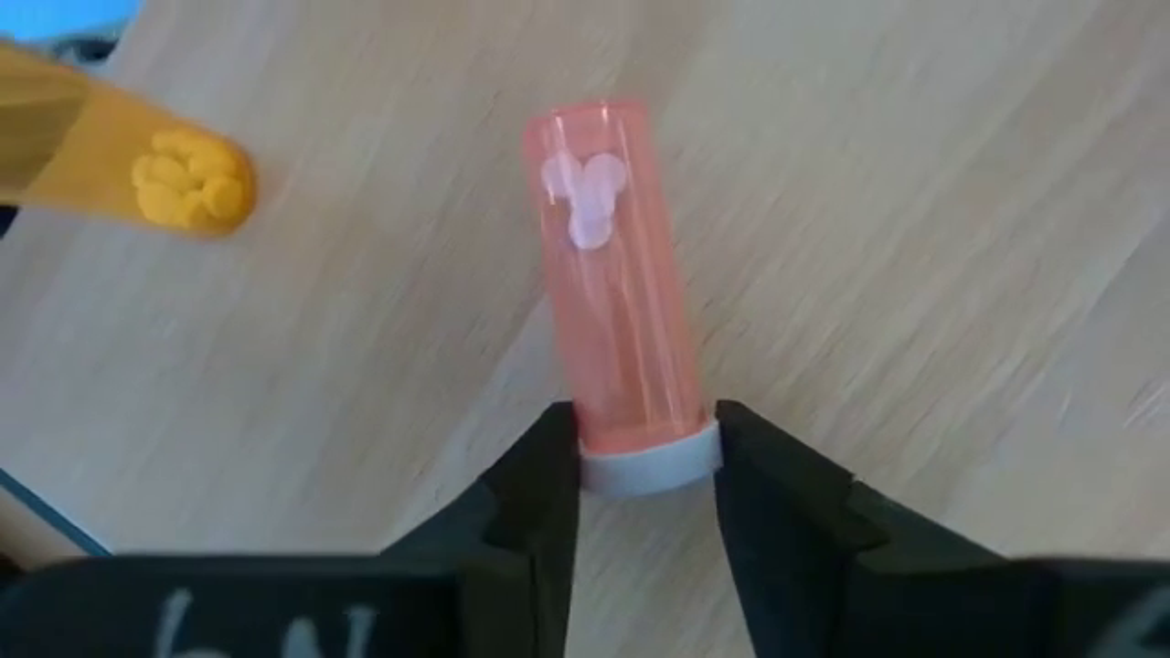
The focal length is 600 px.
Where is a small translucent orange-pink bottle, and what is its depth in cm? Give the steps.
Position in the image: (648, 426)
Opposite edges: (585, 104), (657, 490)
Size in the image = sqrt((657 - 585)^2 + (490 - 104)^2) = 393 px
Actual size ≈ 7.0 cm
Distance from the camera = focal length * actual size / size in the image = 600 * 7.0 / 393 = 10.7 cm
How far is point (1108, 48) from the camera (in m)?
0.10
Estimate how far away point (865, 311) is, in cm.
11.0
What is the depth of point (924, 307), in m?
0.11
